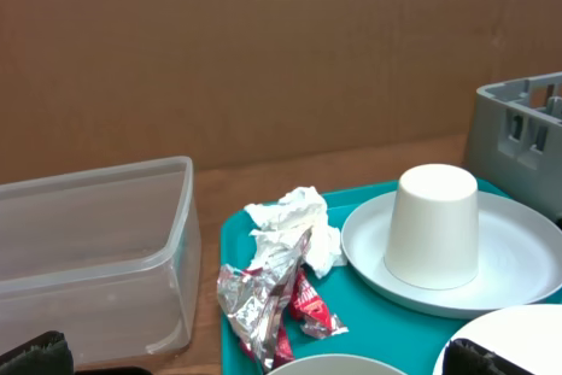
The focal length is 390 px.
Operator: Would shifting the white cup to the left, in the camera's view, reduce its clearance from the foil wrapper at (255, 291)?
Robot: yes
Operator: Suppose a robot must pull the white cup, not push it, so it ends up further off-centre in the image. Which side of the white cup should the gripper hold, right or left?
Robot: right
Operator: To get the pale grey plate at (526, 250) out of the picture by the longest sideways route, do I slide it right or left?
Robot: left
